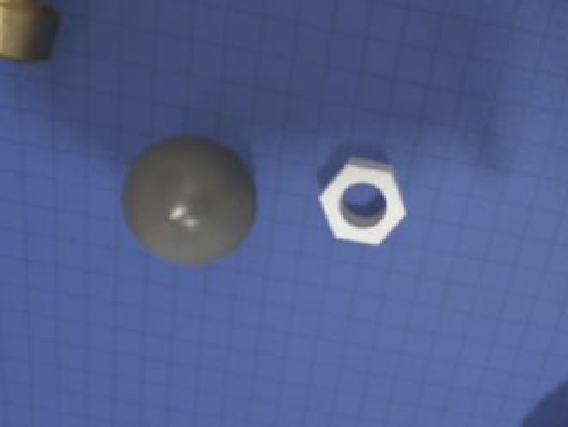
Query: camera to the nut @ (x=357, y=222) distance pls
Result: Relative to the camera, the nut @ (x=357, y=222) sits at a depth of 210 mm.
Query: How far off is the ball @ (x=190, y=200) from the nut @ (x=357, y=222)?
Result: The ball @ (x=190, y=200) lies at a distance from the nut @ (x=357, y=222) of about 60 mm.
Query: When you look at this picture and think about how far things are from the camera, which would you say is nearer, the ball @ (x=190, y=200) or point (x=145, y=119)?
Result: Comparing the ball @ (x=190, y=200) and point (x=145, y=119), the smaller distance from the camera belongs to the ball @ (x=190, y=200).
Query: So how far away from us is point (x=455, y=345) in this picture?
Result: The range from the camera to point (x=455, y=345) is 225 mm.
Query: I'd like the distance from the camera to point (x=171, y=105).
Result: Measured from the camera, point (x=171, y=105) is 218 mm away.
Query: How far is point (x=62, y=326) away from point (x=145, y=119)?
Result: Going straight from point (x=62, y=326) to point (x=145, y=119) covers 94 mm.
